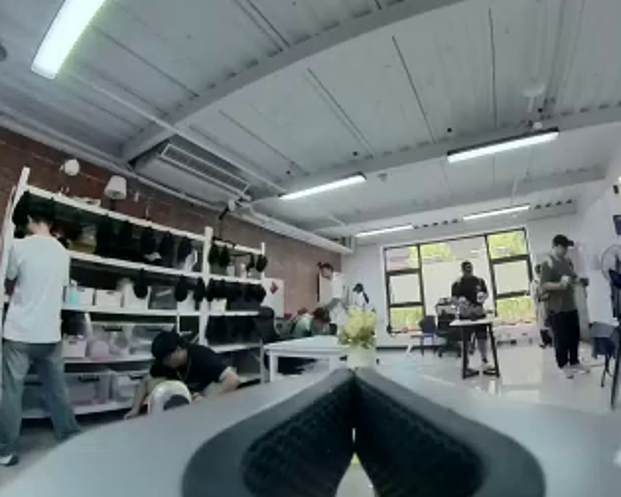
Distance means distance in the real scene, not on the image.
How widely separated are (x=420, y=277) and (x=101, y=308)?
4.632 metres

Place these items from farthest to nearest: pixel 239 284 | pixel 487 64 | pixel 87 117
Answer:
pixel 239 284 > pixel 87 117 > pixel 487 64

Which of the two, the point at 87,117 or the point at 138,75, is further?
the point at 87,117

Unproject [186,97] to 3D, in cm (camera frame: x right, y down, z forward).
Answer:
(-118.9, -137.8, 251.0)

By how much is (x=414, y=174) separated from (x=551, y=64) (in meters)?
2.338

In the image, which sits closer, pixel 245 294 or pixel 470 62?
pixel 470 62

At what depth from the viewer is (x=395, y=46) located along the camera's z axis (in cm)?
187.8

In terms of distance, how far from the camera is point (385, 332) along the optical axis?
5170 millimetres

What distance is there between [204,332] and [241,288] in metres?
0.793

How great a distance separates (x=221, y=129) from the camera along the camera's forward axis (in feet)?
9.943

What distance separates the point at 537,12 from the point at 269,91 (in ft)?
7.412

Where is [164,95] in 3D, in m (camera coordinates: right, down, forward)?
(-1.390, -1.386, 2.462)

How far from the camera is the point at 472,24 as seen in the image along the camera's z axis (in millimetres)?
1571

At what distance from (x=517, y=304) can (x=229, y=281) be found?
4.695 m

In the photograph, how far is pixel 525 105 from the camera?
2.333 meters

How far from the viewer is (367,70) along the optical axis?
214.7cm

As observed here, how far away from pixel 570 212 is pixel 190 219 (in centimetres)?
632.1

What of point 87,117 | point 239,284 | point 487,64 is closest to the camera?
point 487,64

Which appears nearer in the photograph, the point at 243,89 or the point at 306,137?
the point at 243,89

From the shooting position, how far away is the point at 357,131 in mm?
3055

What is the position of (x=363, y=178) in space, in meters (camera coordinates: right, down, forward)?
(0.617, -0.826, 3.378)

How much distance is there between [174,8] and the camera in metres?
1.575

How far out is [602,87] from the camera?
183.7cm
